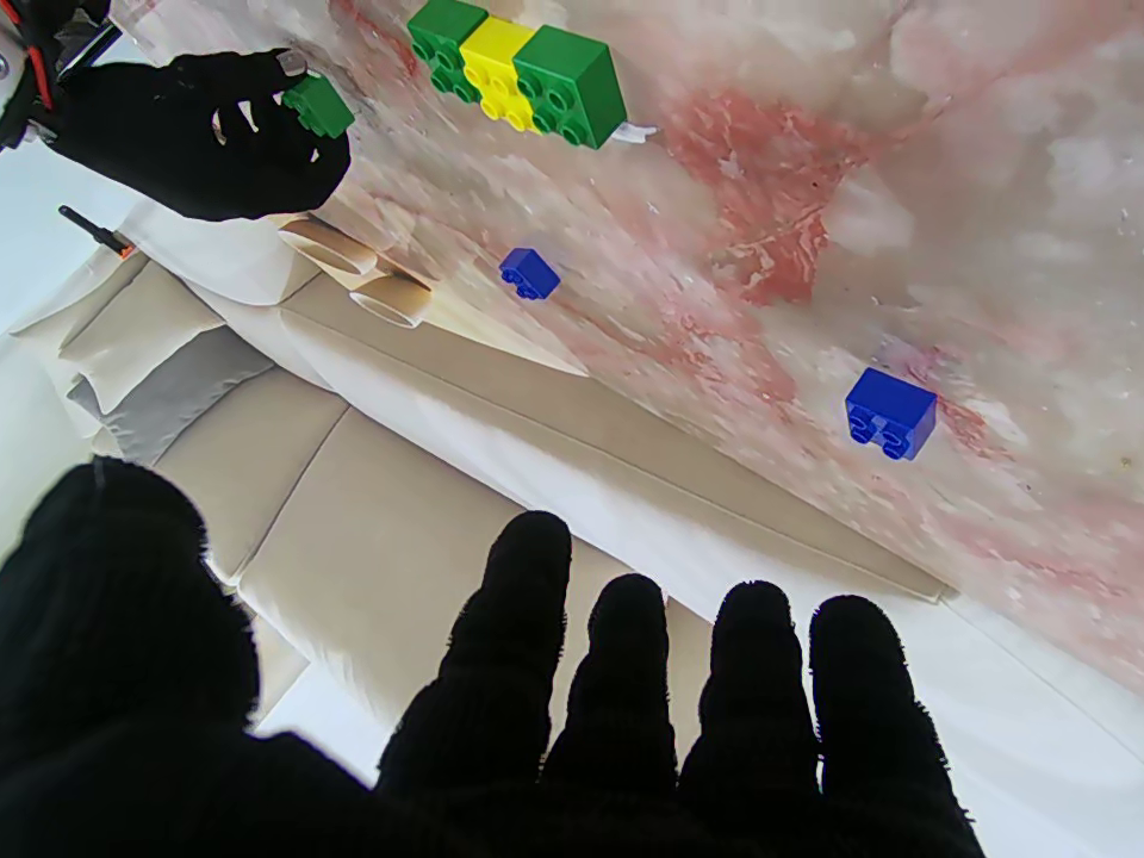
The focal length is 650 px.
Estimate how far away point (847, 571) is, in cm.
47.6
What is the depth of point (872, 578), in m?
0.468
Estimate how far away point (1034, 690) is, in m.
0.414
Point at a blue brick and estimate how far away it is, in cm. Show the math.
Position in the image: (889, 411)
Edges: (875, 445), (904, 381)
Size in pixels = √((904 - 875)² + (445 - 381)²) = 70 px
Physical size ≈ 3.0 cm
Distance = focal length · physical size / size in pixels = 650 · 3.0 / 70 = 27.9 cm
